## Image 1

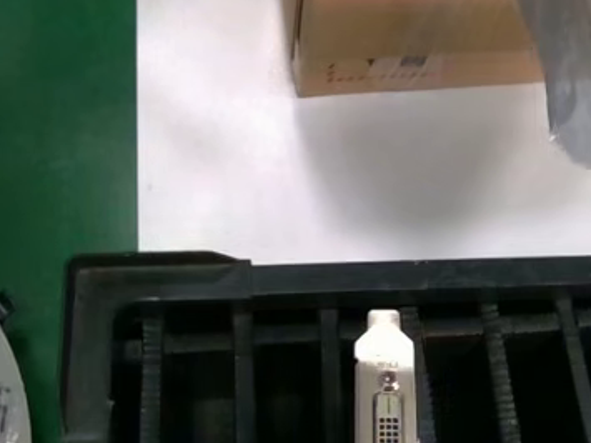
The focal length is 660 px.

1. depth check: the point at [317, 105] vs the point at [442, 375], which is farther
the point at [317, 105]
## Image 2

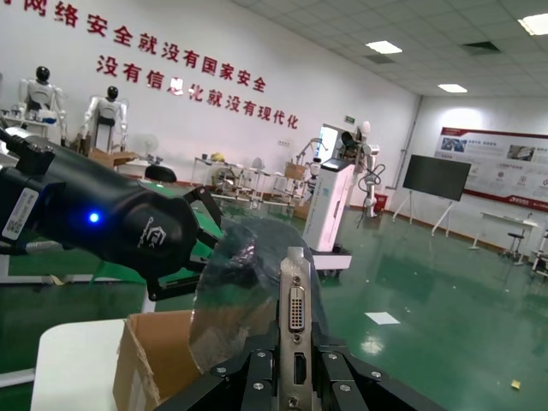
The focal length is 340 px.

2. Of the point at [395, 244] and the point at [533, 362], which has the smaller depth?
the point at [533, 362]
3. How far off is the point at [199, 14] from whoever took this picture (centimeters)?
504 centimeters
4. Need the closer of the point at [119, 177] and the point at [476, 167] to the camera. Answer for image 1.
the point at [476, 167]
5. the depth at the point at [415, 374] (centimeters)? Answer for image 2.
206 centimeters
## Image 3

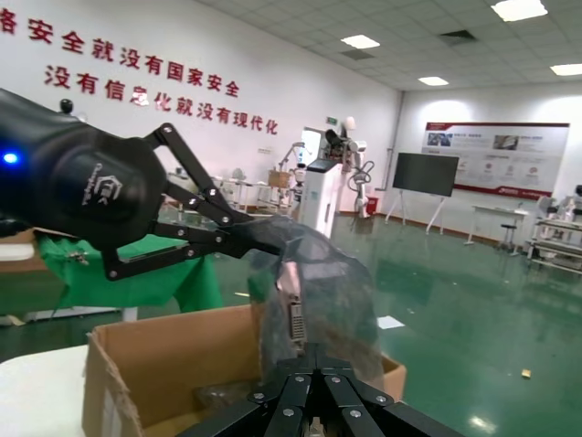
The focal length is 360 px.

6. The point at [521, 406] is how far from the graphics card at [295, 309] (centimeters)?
236 centimeters
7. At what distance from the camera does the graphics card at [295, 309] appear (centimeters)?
18 centimeters
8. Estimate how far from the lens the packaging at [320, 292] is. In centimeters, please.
18 centimeters
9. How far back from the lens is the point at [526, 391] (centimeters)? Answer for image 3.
207 centimeters
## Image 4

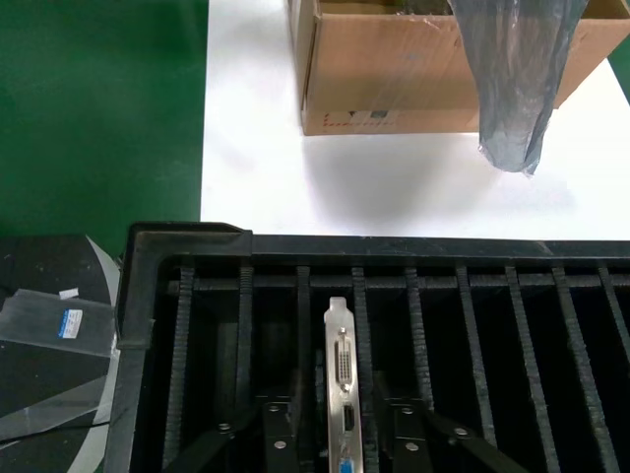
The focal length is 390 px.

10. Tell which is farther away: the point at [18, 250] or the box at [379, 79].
the point at [18, 250]
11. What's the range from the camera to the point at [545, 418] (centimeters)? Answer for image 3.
184 centimeters
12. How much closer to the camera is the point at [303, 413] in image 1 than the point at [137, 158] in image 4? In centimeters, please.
95 centimeters
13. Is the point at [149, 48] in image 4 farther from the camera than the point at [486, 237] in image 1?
yes
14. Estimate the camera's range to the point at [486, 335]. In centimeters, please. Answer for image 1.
29 centimeters
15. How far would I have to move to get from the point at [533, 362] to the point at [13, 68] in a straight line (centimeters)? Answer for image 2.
633 centimeters
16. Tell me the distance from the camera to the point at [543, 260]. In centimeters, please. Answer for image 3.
537 centimeters
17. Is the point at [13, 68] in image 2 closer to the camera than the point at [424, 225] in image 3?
yes
